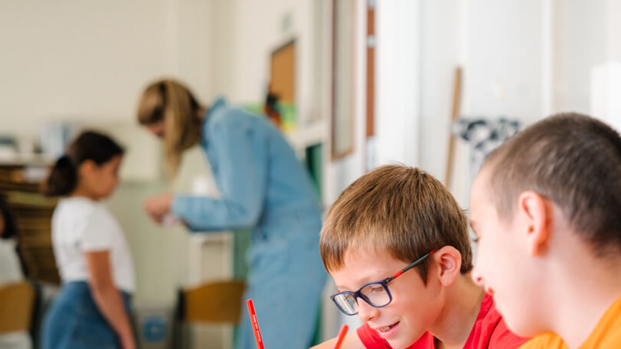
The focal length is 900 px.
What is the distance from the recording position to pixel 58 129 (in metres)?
5.78

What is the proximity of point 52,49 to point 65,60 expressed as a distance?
0.10 m

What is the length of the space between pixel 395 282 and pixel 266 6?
4210 mm

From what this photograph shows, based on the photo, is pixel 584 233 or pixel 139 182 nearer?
pixel 584 233

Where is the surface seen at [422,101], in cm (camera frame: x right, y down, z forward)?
(34, -22, 277)

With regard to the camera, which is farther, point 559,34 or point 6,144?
point 6,144

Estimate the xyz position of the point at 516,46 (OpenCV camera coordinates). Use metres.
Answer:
(0.62, -0.39, 2.74)

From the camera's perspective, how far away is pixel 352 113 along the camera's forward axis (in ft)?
11.2

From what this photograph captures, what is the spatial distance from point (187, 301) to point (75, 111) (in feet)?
6.87

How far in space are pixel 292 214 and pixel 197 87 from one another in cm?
314

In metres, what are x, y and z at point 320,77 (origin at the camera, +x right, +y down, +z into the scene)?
(0.05, -0.49, 4.49)

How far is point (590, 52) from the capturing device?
2716 millimetres

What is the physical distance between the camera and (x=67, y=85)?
5993mm

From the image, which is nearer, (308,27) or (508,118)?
(508,118)

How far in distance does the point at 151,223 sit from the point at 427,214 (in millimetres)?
4786

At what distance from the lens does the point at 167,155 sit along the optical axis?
3.21 meters

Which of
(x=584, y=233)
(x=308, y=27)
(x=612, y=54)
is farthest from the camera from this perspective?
(x=308, y=27)

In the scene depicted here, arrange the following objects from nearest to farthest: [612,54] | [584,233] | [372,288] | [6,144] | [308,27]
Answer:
[584,233] < [372,288] < [612,54] < [308,27] < [6,144]

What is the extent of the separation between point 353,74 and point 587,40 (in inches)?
37.1

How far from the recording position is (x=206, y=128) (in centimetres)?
317

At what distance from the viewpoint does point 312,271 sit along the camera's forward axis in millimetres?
3052

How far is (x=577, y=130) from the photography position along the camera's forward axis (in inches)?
36.3

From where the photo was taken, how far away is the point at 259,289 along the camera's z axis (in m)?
3.08
